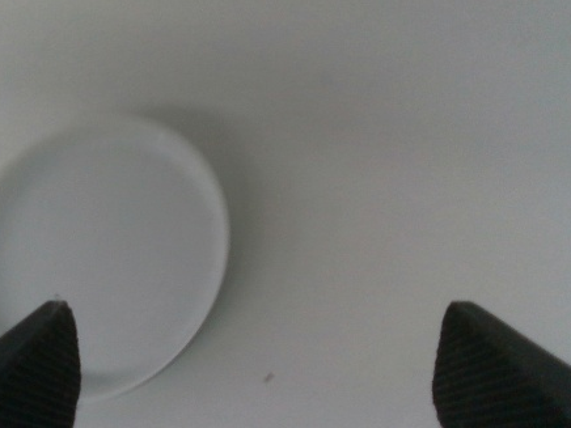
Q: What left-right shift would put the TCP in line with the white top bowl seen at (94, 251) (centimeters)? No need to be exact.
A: left: 10 centimeters
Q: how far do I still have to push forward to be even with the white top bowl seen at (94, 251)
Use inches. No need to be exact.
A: about 11 inches
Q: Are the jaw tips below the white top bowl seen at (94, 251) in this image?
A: yes
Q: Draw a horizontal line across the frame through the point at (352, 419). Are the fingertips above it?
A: yes
